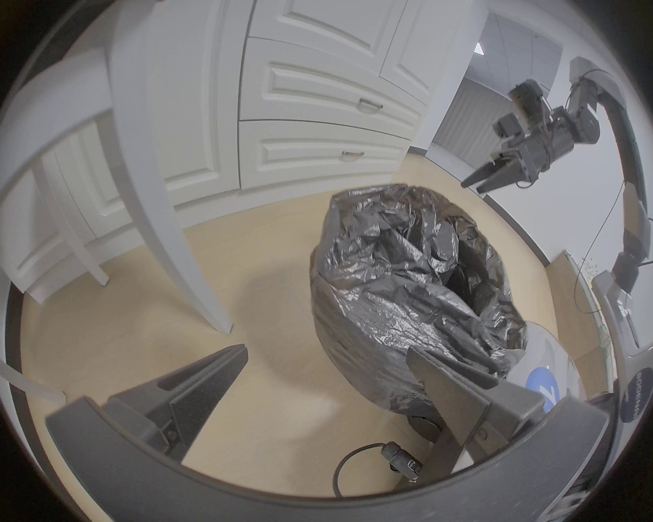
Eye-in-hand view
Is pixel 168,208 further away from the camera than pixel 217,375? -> yes
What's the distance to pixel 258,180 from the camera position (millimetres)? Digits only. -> 446
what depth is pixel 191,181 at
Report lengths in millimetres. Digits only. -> 327
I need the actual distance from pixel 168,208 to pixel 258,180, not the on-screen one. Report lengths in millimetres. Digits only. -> 401
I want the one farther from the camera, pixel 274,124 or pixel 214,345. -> pixel 274,124
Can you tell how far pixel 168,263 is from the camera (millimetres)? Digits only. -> 121
